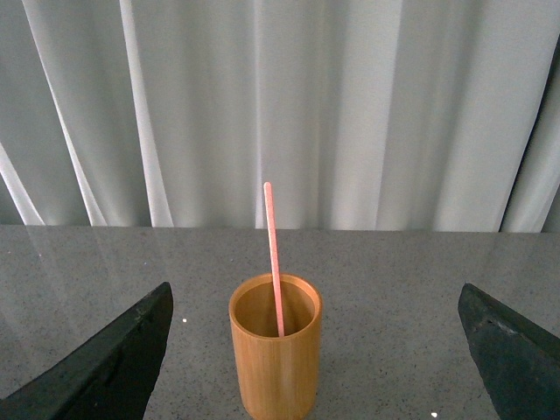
Question: How much distance separates the camera from the point at column 378, row 261?
A. 57.3 centimetres B. 13.9 centimetres C. 22.3 centimetres D. 35.7 centimetres
Answer: A

Question: Say the depth of the point at column 475, row 153.
A. 88.3 centimetres B. 57.5 centimetres
Answer: B

Question: Which has the larger distance to the camera, the point at column 390, row 248 or the point at column 28, row 373?
A. the point at column 390, row 248 B. the point at column 28, row 373
Answer: A

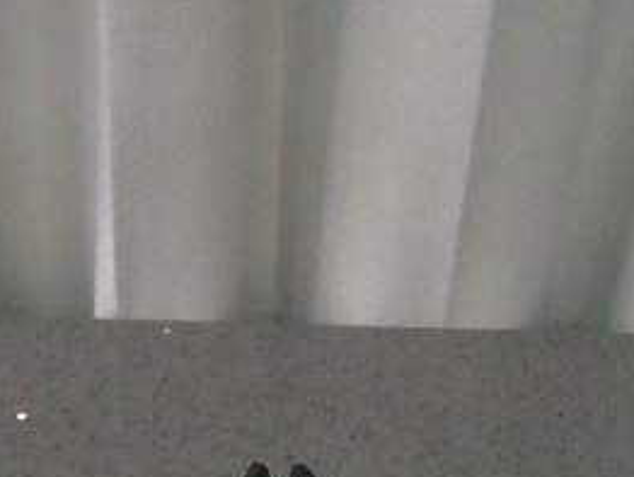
Question: How much distance separates the camera from the point at column 364, row 110?
A. 12.3 centimetres B. 120.2 centimetres C. 56.3 centimetres D. 26.3 centimetres
Answer: C

Question: Say the depth of the point at column 90, row 59.
A. 53.1 centimetres B. 14.3 centimetres C. 7.4 centimetres D. 27.6 centimetres
Answer: A

